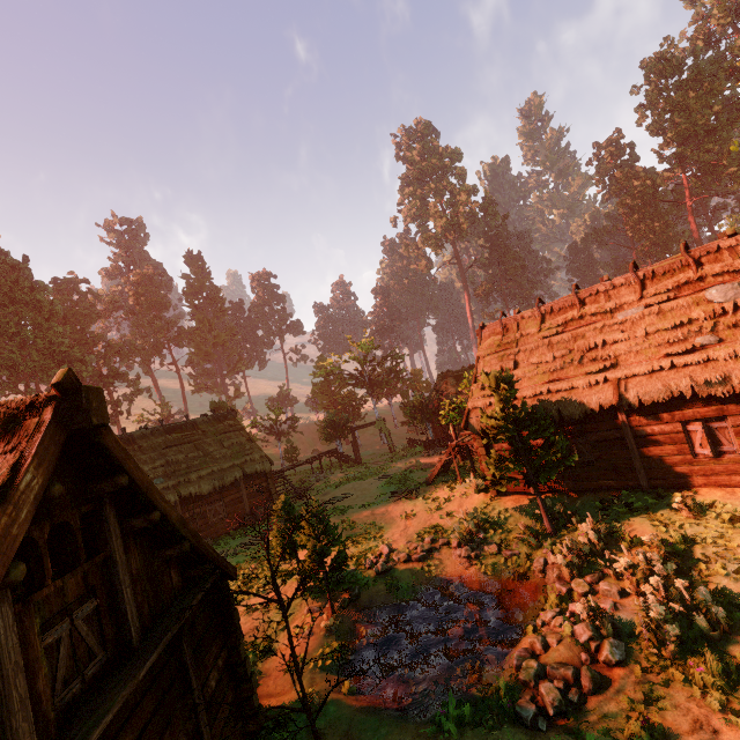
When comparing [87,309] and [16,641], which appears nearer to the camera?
[16,641]

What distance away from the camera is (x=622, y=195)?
60.4 m

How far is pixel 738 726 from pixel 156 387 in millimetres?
70381

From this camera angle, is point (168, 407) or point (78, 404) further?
point (168, 407)

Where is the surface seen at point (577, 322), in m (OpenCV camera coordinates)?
(9.08, -2.10, 16.19)

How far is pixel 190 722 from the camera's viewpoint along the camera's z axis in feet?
20.9

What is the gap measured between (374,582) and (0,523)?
12.6m

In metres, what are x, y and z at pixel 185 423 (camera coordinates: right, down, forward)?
(-13.19, 3.85, 26.47)

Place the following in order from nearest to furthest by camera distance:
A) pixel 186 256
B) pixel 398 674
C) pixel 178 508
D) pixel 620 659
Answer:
pixel 620 659 → pixel 398 674 → pixel 178 508 → pixel 186 256

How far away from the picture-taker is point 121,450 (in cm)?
603

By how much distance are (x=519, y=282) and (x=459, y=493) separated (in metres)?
55.8

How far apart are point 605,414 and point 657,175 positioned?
67.6 m

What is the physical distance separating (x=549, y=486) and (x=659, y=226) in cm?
6085

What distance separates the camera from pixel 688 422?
12.1m

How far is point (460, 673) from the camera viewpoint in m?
9.03

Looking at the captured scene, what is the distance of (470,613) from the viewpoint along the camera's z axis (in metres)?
11.4

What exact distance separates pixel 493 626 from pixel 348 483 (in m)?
16.9

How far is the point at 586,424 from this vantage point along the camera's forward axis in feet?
46.1

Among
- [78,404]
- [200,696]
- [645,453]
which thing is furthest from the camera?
[645,453]

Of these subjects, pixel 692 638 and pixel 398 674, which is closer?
pixel 692 638

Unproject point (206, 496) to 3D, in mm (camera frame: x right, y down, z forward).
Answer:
(-10170, 7870, 23000)

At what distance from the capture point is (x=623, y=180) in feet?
195

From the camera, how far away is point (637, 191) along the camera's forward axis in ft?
191
